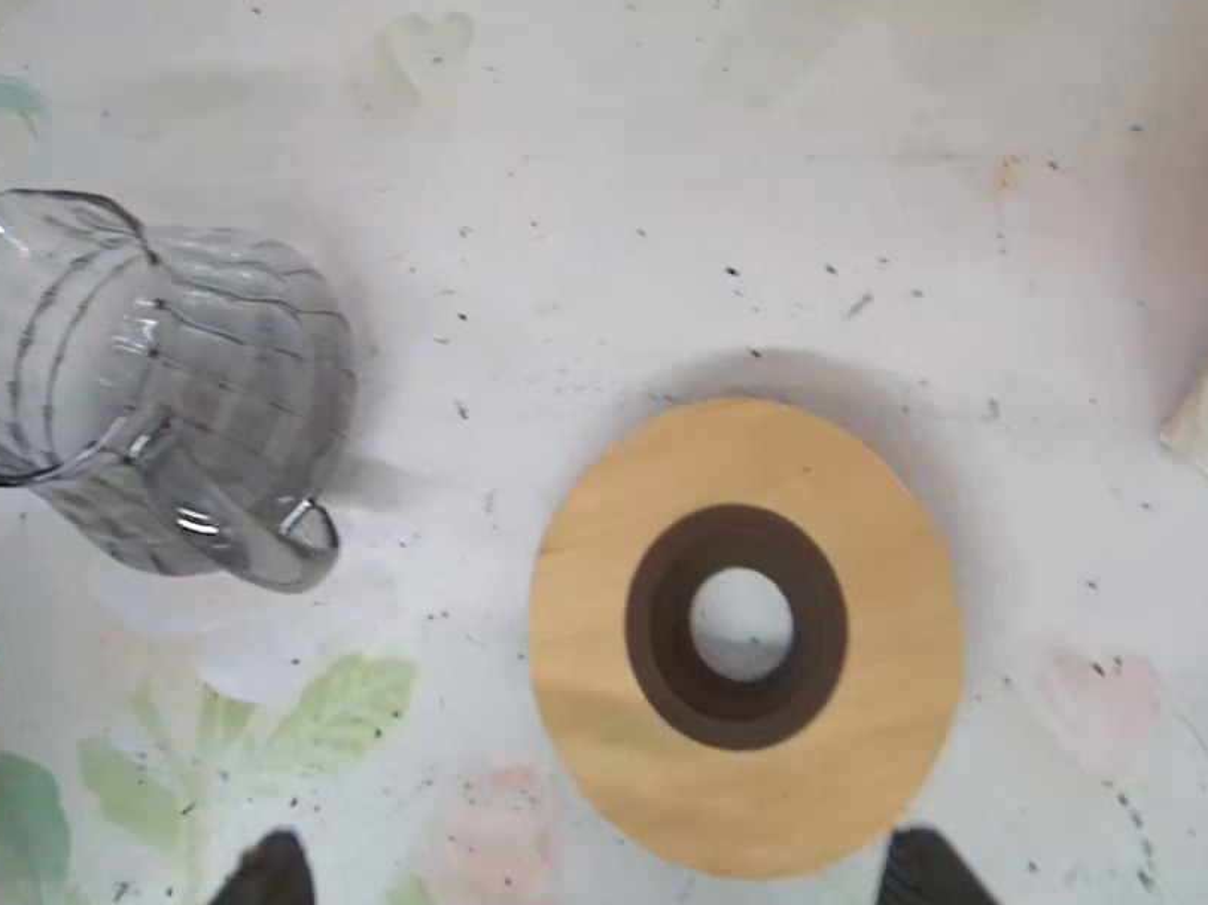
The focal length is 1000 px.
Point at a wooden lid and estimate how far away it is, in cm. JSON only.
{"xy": [767, 773], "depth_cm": 26.6}
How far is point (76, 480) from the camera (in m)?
0.262
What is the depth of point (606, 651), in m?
0.283
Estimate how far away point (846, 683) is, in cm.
26.7
